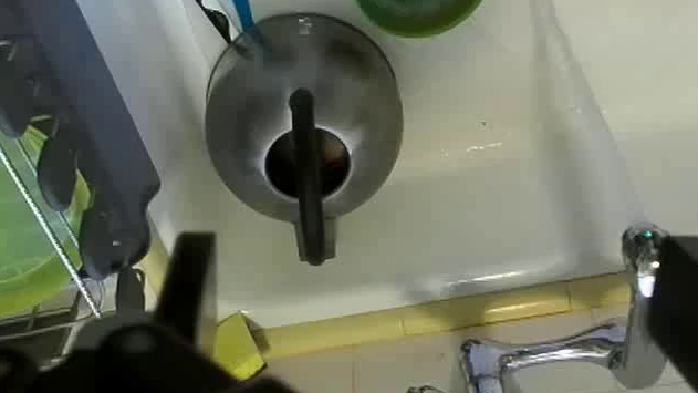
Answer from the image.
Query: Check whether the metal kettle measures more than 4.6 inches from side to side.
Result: Yes.
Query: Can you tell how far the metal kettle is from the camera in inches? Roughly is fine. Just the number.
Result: 25
